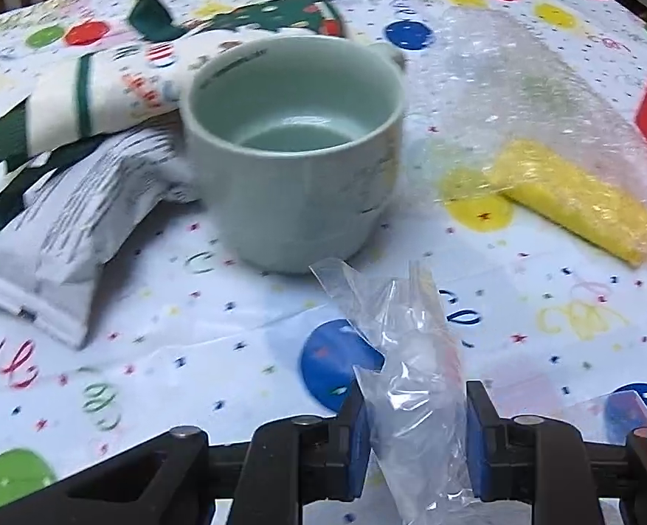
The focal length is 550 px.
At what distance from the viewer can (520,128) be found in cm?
31.2

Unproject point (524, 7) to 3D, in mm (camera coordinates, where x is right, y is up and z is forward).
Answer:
(176, 235, 442)

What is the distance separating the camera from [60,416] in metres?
0.194

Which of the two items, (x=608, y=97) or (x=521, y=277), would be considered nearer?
(x=521, y=277)

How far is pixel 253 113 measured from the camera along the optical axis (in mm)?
247

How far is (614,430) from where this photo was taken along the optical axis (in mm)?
186

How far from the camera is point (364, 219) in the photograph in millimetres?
216

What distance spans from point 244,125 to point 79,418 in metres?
0.145

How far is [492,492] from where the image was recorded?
0.098 meters

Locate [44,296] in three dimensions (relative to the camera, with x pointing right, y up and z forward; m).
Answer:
(-0.119, -0.014, 0.213)

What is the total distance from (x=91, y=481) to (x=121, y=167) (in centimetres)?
16.4

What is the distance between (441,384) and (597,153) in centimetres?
23.0

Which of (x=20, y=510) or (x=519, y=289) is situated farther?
(x=519, y=289)

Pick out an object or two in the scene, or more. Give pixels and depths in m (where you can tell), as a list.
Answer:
- tablecloth [127,376]: 0.207 m
- clear bag [422,391]

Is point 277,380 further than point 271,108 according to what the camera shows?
No

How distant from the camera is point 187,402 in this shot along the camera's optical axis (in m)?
0.200

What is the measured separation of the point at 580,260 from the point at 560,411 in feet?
0.274

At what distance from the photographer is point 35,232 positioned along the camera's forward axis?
212 mm
